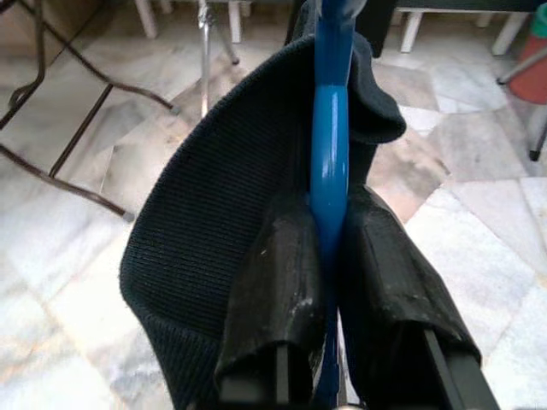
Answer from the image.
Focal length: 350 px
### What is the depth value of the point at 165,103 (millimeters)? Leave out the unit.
1186

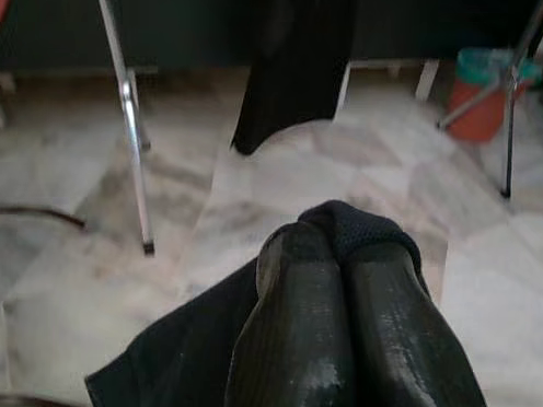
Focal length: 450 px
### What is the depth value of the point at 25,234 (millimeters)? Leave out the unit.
1071

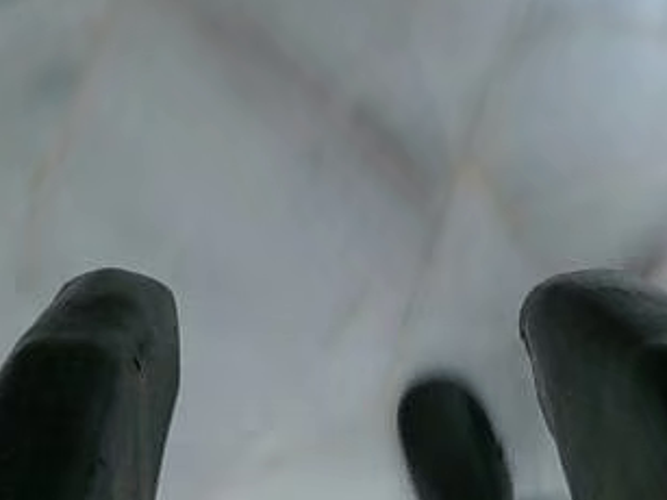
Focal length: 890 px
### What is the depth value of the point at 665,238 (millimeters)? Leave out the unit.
652

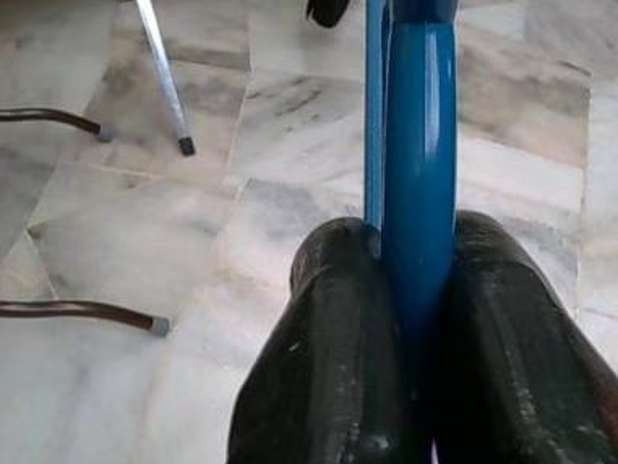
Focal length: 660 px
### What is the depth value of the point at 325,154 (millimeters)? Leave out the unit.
1163

